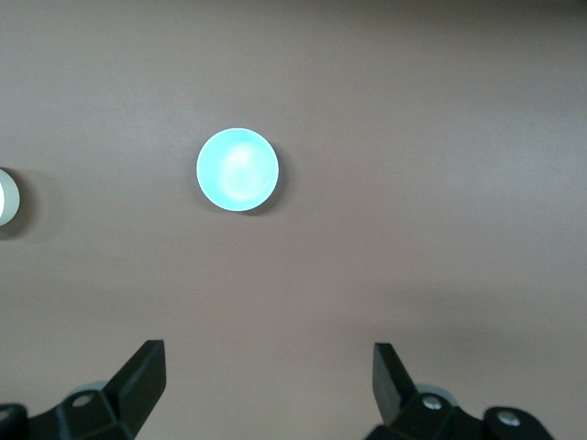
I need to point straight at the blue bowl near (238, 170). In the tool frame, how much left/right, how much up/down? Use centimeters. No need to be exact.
Left 8cm / up 9cm
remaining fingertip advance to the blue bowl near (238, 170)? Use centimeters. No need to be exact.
41cm
